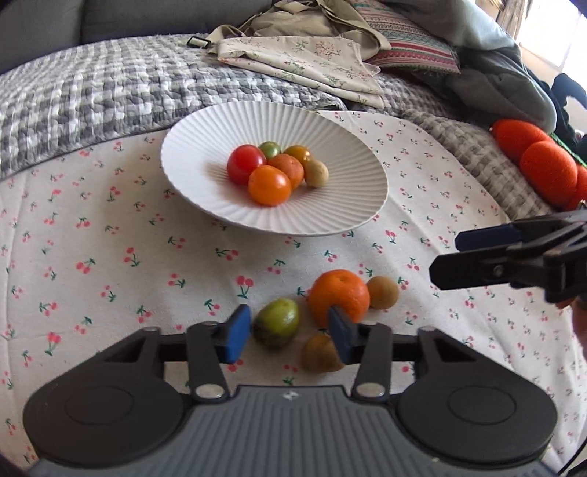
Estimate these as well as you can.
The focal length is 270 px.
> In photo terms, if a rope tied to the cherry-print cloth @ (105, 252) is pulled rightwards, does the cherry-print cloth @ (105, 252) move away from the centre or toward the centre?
toward the centre
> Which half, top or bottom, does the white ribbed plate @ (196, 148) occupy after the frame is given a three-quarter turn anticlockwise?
top
